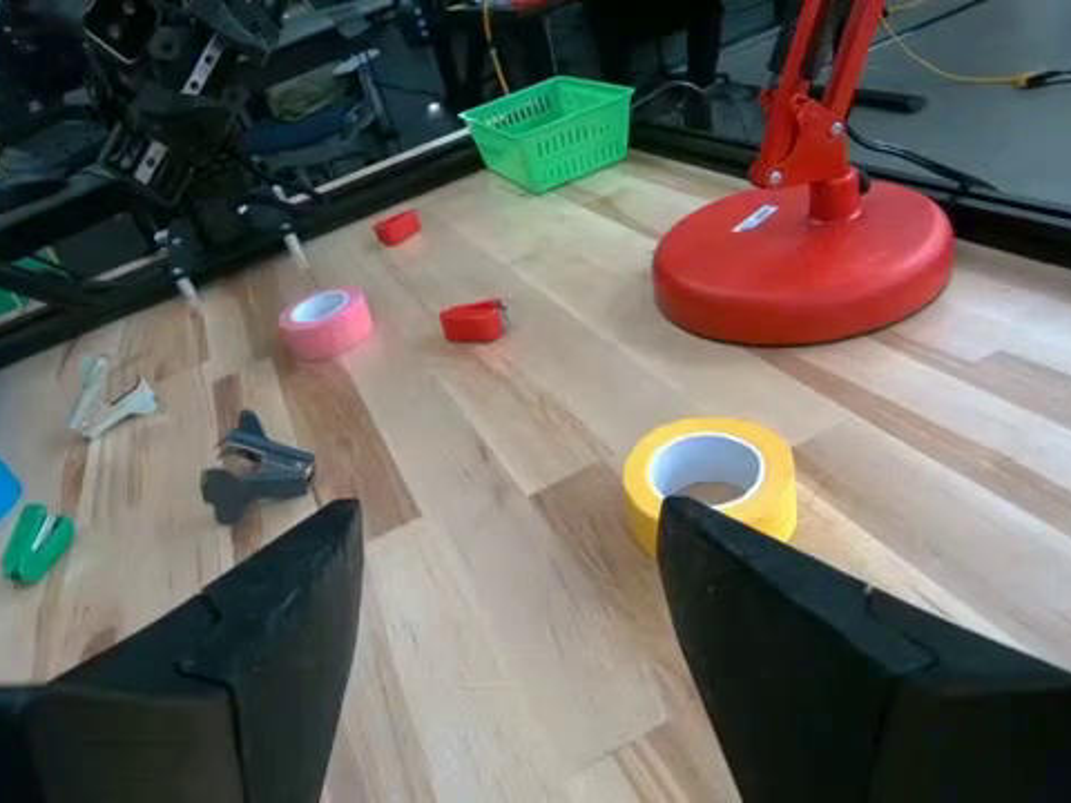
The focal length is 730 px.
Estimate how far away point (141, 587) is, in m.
0.344
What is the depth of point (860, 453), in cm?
28.3
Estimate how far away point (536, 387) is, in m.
0.387
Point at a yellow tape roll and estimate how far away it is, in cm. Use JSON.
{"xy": [699, 449], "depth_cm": 28.0}
